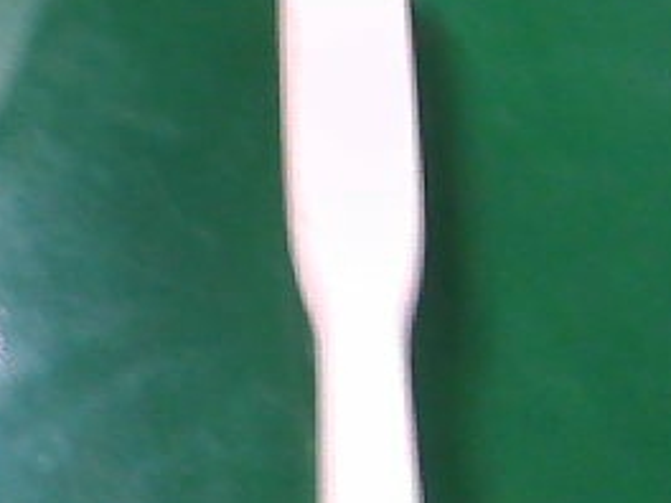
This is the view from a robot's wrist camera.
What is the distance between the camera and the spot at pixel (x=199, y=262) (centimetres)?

I'd say 40.5 centimetres.

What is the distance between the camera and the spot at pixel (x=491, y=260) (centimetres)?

I'd say 40.8 centimetres.

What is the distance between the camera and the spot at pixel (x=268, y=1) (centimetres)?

I'd say 44.6 centimetres.

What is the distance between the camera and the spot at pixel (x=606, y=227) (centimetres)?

I'd say 41.6 centimetres.

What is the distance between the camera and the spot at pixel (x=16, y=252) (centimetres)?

I'd say 40.3 centimetres.

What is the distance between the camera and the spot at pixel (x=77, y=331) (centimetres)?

I'd say 39.4 centimetres.

